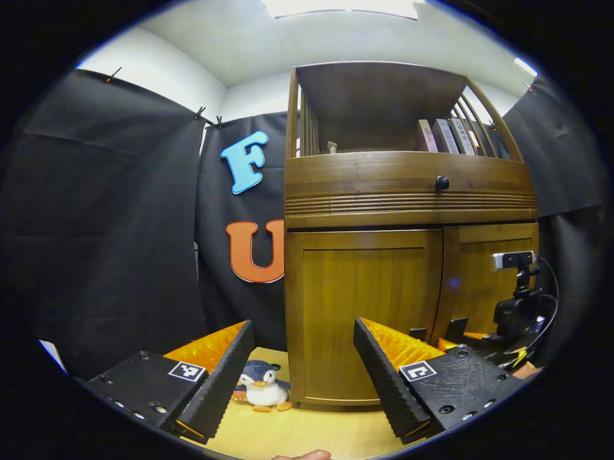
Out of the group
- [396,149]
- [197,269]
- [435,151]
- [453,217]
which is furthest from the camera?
[197,269]

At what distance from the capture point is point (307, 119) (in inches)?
21.75

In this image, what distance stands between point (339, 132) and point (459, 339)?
858 mm

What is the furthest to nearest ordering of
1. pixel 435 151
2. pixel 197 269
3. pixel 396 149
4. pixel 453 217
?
pixel 197 269
pixel 396 149
pixel 435 151
pixel 453 217

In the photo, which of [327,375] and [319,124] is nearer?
[327,375]

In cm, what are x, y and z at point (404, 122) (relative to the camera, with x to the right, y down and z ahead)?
(40.0, -50.4, 66.8)

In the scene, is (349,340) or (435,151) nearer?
(349,340)

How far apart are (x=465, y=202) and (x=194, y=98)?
1.705 metres

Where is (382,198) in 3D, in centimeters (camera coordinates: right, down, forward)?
(12.2, -5.8, 31.1)

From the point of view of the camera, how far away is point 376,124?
0.709 metres

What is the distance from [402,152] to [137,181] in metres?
0.847

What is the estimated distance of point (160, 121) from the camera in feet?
1.976

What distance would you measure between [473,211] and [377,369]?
1.094ft

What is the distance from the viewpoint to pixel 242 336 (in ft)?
0.380

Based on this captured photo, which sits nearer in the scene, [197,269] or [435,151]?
[435,151]

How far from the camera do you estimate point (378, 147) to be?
2.327ft

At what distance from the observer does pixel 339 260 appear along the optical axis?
1.050ft

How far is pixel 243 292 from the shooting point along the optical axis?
82.8 cm

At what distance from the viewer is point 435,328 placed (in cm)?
27.5

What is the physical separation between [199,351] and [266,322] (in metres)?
0.833

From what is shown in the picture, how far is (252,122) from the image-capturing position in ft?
3.025

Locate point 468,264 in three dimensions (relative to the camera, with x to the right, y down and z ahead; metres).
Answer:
(0.278, 0.067, 0.267)

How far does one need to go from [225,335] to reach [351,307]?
0.247 m
